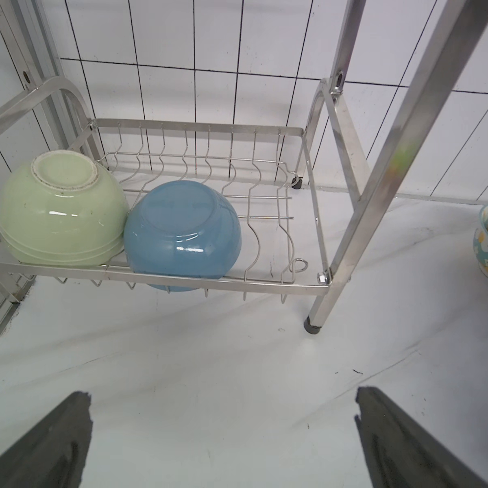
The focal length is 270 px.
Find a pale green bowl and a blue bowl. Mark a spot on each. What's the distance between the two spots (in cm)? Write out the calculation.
Pale green bowl: at (64, 205), depth ≈ 20.6 cm
Blue bowl: at (183, 231), depth ≈ 21.5 cm
Difference across the image ≈ 9.1 cm
Depth difference = 21.5 - 20.6 = 0.9 cm
Straight-line distance = √(difference across the image² + depth difference²) = √(9.1² + 0.9²) = 9.1 cm
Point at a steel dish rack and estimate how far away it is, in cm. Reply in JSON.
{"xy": [77, 133], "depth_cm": 36.2}
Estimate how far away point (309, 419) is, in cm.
21.6
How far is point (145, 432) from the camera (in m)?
0.204
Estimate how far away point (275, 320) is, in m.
0.269
